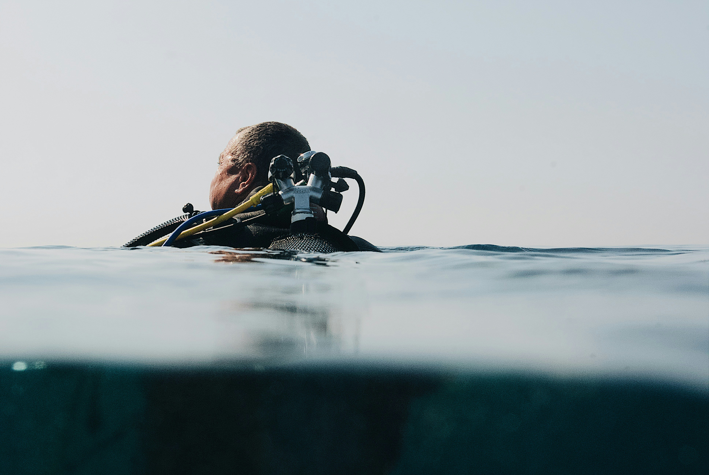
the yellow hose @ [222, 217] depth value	1.25 metres.
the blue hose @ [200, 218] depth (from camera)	1.26 metres.
